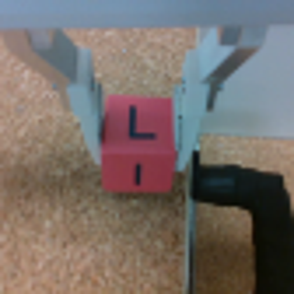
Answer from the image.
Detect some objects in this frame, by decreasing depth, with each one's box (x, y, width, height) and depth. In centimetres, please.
- white board: [200, 24, 94, 116], 43.3 cm
- black pan handle: [189, 150, 105, 144], 26.5 cm

